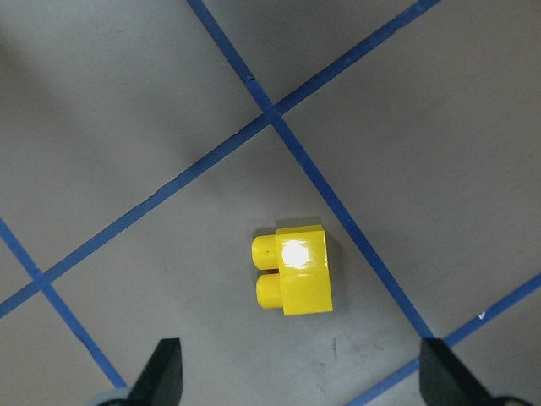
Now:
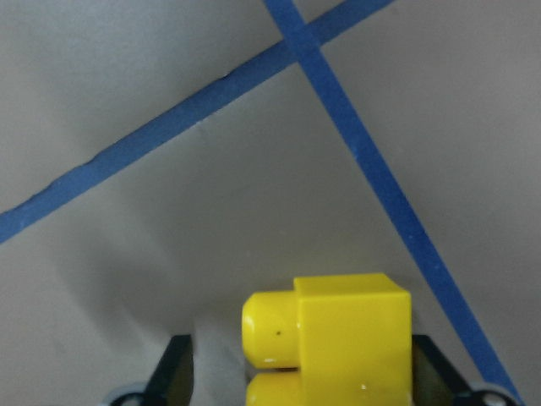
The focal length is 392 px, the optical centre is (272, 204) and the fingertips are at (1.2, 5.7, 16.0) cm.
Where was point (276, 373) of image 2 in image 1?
[269, 274]
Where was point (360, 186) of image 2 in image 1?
[306, 182]
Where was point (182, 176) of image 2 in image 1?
[218, 183]
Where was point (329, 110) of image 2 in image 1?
[288, 146]
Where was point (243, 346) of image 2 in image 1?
[252, 261]
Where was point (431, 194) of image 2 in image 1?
[343, 184]
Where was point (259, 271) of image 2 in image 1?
[259, 226]
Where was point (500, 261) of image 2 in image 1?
[380, 215]
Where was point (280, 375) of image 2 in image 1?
[271, 274]
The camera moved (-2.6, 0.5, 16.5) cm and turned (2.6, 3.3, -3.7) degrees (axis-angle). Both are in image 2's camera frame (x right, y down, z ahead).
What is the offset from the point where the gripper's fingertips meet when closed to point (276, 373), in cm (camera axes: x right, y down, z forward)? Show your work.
In image 1: (269, 274)
Lens distortion: small
With the camera's turn undone = (269, 274) rotated by (-2.6, -3.3, 3.7) degrees = (241, 292)
Parallax in y = 292 - 373 = -81 px
Pixels from centre = 292 - 204 = 88 px
Depth = (focal length · move down - pixels from centre · move ahead) / parallax = (392 · 0.5 - 88 · 16.5) / (-81) = (196 - 1452) / (-81) = -1256 / (-81) = 15.5 cm
Right of the camera = (x - centre x) · depth / focal length = (276 - 272) · 15.5 / 392 = 0.2 cm
Down from the camera = (y - centre y) · depth / focal length = (373 - 204) · 15.5 / 392 = 6.7 cm
From the fingertips = (right, down, depth) - fingertips = (0.2, 6.7, 15.5) - (1.2, 5.7, 16.0) = (-1.0, 1.0, -0.5) cm
If I closed now, would that point be between the fingertips? yes
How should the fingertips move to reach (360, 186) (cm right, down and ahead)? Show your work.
In image 1: (306, 182)
Lens distortion: small
With the camera's turn undone = (306, 182) rotated by (-2.6, -3.3, 3.7) degrees = (284, 201)
Parallax in x = 284 - 360 = -76 px
Pixels from centre = 284 - 272 = 12 px
Depth = (focal length · move right - pixels from centre · move ahead) / parallax = (392 · (-2.6) - 12 · 16.5) / (-76) = (-1019.2 - 198) / (-76) = -1217.2 / (-76) = 16.0 cm
Right of the camera = (x - centre x) · depth / focal length = (360 - 272) · 16.0 / 392 = 3.6 cm
Down from the camera = (y - centre y) · depth / focal length = (186 - 204) · 16.0 / 392 = -0.7 cm
From the fingertips = (right, down, depth) - fingertips = (3.6, -0.7, 16.0) - (1.2, 5.7, 16.0) = (2.4, -6.4, 0.0) cm
If I closed now, would that point be between the fingertips? no
